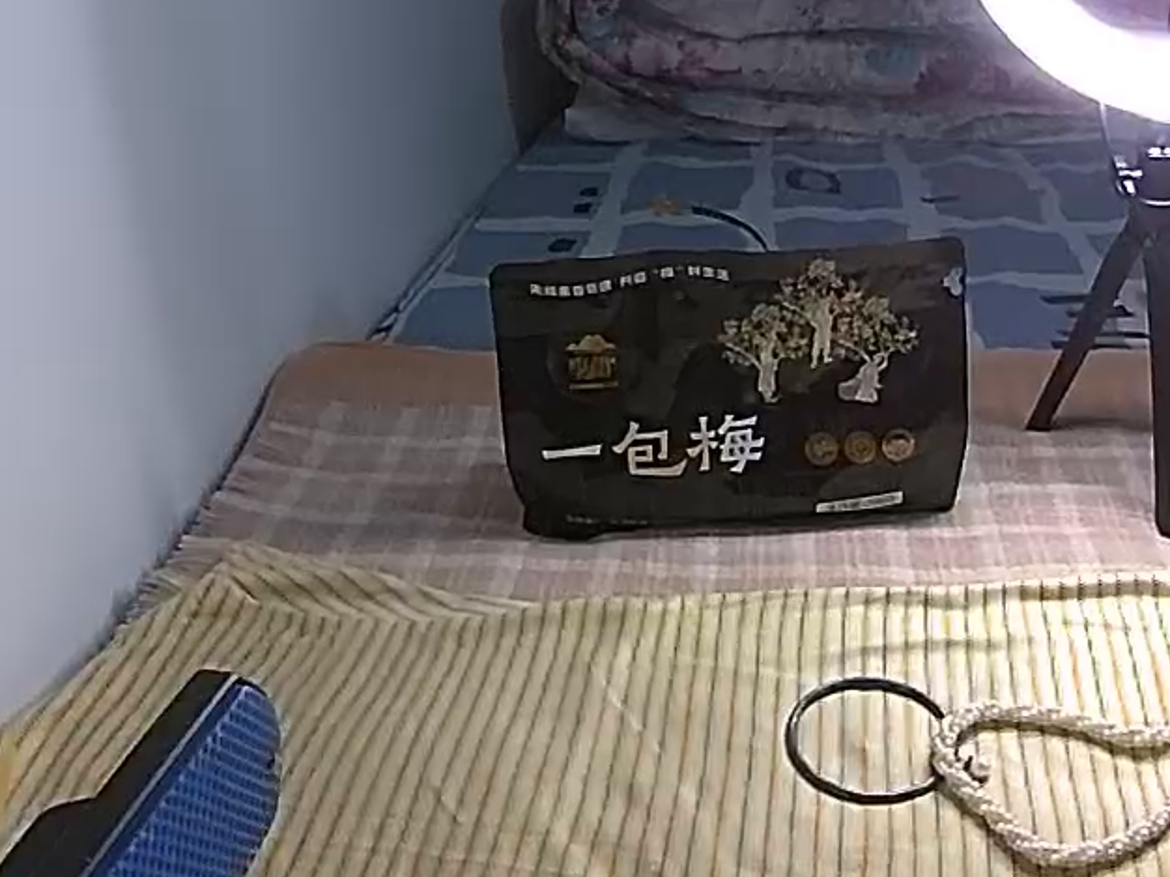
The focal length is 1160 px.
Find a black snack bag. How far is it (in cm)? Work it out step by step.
Pixel: (713, 384)
Endpoints: (501, 398), (966, 373)
Span in the image = √((966 - 501)² + (398 - 373)²) = 466 px
Actual span ≈ 23.6 cm
Depth = focal length · actual span / span in the image = 1160 · 23.6 / 466 = 58.7 cm
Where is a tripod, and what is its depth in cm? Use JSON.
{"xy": [1148, 180], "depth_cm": 58.0}
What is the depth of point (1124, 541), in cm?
57.7
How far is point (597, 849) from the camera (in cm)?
40.2
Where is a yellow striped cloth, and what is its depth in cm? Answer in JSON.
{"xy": [546, 864], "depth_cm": 39.4}
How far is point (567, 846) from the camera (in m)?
0.400
